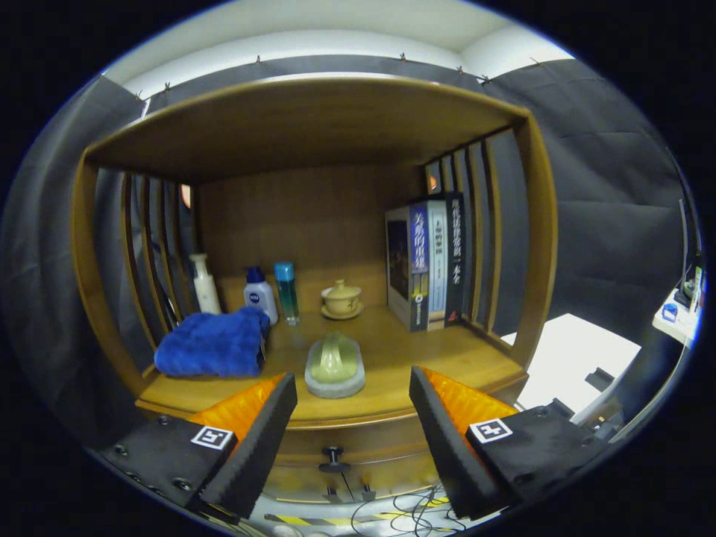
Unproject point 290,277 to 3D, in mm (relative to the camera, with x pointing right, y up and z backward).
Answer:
(-128, -20, -453)

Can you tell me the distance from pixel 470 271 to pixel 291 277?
13.04 inches

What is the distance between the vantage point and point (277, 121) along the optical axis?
0.773 ft

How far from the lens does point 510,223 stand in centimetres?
59.3

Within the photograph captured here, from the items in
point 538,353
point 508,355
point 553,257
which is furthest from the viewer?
point 538,353

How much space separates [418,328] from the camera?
0.411 metres

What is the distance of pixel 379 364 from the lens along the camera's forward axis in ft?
1.042

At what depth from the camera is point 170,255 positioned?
13.65 inches

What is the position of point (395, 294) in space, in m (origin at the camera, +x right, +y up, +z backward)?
(0.078, -0.062, -0.498)

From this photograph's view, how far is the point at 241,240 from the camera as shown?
1.625 feet

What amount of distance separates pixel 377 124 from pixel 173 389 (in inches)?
20.04

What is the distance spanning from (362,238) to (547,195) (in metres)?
0.399

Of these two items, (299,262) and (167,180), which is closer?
(167,180)

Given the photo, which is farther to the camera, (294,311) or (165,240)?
(294,311)

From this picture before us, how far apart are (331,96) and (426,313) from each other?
0.391 m

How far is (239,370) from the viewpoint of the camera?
263 millimetres

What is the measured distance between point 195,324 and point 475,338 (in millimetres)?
469

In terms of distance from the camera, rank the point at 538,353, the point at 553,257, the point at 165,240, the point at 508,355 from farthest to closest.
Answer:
the point at 538,353 → the point at 165,240 → the point at 508,355 → the point at 553,257

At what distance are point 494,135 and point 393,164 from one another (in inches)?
10.62

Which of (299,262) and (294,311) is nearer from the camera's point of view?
(294,311)

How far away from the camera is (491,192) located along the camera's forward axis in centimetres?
29.4

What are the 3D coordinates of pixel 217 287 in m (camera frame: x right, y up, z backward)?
(-0.332, -0.048, -0.508)

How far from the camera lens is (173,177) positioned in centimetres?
33.4
